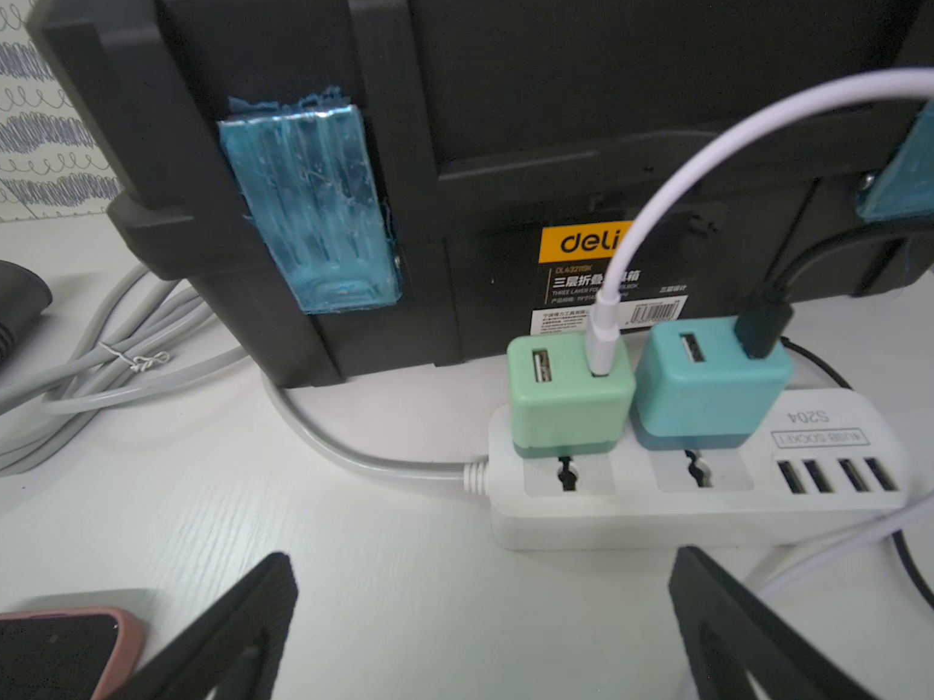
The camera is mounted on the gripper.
Query: In the wrist camera image, what side-to-side and up-down translation aligns the tool tip with the pink-cased phone at x=128, y=640? Answer in a sentence.
Result: The move is 14 cm left and 8 cm down.
Query: For the next grasp on the white power strip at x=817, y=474, shift left or shift right? Tell me briefly.
Result: Right, that's it.
Query: What two moves in the plane normal to the approach direction would put the TCP in line with the pink phone at x=32, y=660? Answer in a sentence.
Result: Shift it 17 cm left and 8 cm down.
Query: For this image, determine the depth of the white power strip. Tell me briefly.
Result: Roughly 16 cm.
Query: Along the approach axis, how far is the pink-cased phone at x=128, y=640 ahead of the jaws? Answer in a sentence.
Result: The pink-cased phone at x=128, y=640 is 3 cm ahead.
Query: Would moving the gripper 4.6 cm in its pointing direction leave it still before the pink phone at x=32, y=660?
Result: no
